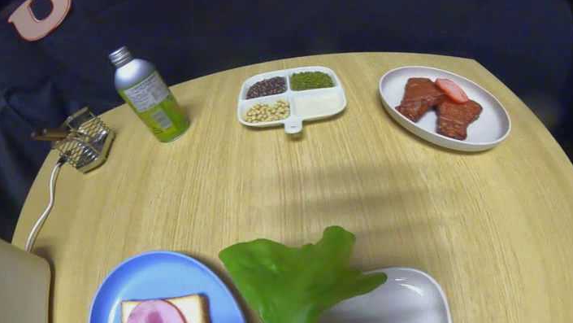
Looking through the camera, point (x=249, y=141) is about 374 millimetres away.
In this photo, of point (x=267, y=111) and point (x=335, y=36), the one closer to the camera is point (x=267, y=111).
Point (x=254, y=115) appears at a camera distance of 394 millimetres.
